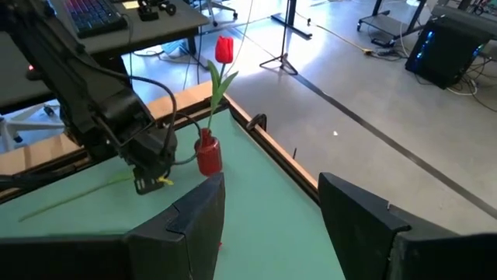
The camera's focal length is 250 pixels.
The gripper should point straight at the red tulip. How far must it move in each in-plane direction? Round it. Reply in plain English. I'd say 0.06 m to the left and 0.06 m up.
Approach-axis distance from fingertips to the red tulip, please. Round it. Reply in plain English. About 0.37 m.
